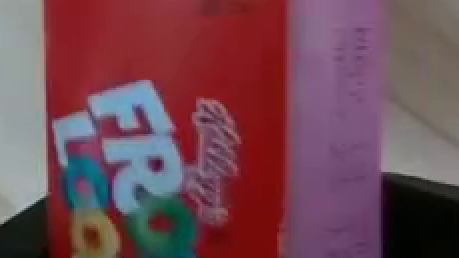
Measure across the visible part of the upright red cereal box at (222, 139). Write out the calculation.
Physical span: about 3.7 cm
Opposite edges: (47, 139), (379, 139)
Apparent span = 379 - 47 = 332 px
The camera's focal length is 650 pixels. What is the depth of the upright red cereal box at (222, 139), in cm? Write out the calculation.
Distance from the camera = focal length * physical span / apparent span = 650 * 3.7 / 332 = 7.2 cm
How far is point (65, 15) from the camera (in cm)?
7.0
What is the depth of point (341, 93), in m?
0.069
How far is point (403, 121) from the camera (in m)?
0.202
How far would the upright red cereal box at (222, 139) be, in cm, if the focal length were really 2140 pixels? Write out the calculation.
Distance from the camera = focal length * physical span / apparent span = 2140 * 3.7 / 332 = 23.8 cm
